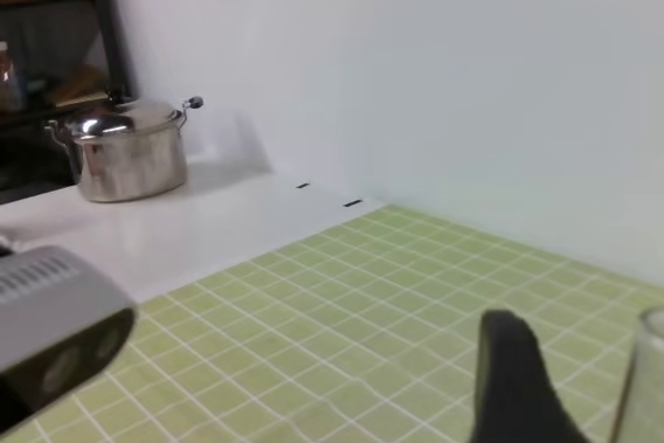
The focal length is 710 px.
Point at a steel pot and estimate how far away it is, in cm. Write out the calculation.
Location: (125, 151)
Endpoints: (123, 104), (135, 199)
Size in the image = √((135 − 123)² + (199 − 104)²) = 96 px
Real size ≈ 17.1 cm
Depth = focal length × real size ÷ size in the image = 710 × 17.1 ÷ 96 = 126.5 cm
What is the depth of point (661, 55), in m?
0.697
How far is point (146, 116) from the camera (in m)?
1.256
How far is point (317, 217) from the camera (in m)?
1.075
